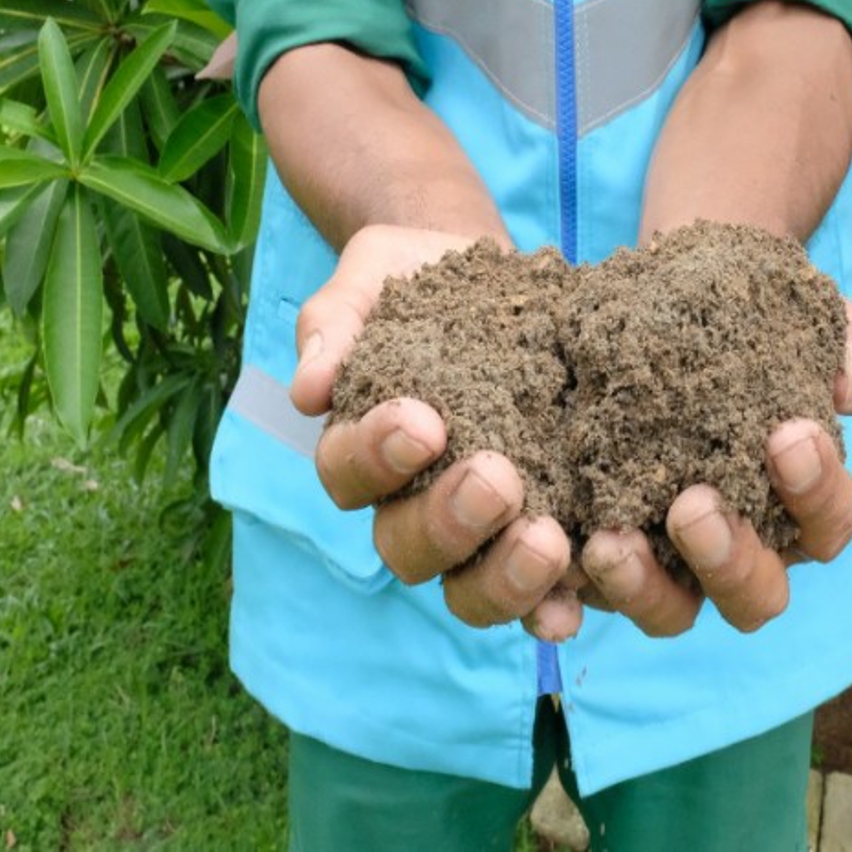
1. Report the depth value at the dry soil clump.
26.5 inches
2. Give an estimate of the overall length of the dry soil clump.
6.7 inches
